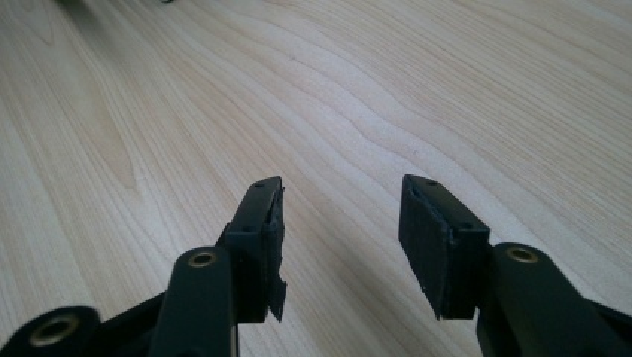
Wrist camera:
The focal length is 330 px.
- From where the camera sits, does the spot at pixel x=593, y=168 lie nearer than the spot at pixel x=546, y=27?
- Yes.
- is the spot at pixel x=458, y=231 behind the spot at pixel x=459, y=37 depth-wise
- No.
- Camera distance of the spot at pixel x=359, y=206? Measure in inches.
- 5.8 in.
